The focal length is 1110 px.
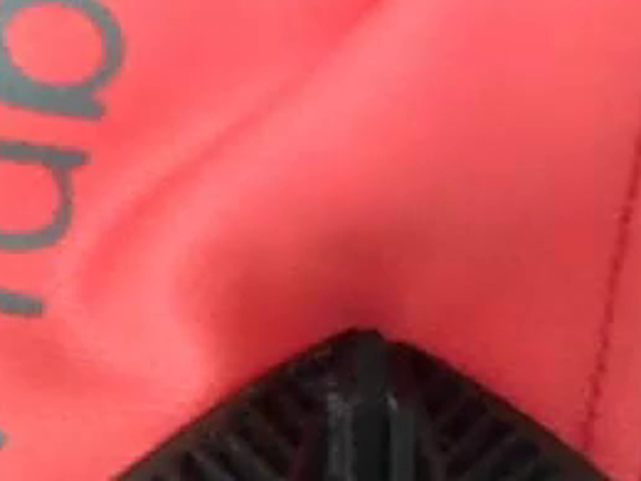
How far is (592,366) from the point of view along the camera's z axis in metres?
0.12

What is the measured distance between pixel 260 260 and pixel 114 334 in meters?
0.02

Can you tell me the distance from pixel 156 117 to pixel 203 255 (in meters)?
0.01

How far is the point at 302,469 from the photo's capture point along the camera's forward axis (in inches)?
4.28

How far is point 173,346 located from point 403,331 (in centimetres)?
2.5

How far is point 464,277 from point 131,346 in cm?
3.6

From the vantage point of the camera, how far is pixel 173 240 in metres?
0.12

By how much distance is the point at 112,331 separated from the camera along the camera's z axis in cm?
12.1

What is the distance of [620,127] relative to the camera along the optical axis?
11.1 cm

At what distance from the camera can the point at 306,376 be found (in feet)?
0.40

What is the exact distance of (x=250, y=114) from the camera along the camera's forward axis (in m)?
0.12

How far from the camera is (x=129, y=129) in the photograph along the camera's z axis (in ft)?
0.38

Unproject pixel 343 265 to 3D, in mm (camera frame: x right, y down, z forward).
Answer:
(2, 3, 119)

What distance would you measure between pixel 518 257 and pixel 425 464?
24mm

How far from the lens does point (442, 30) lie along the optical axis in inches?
4.29

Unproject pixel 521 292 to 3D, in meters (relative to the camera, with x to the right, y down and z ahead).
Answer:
(0.022, 0.006, 0.119)

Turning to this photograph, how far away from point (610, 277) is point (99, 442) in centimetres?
5.7

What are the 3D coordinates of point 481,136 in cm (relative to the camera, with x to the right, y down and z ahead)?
(1.6, -1.1, 11.2)
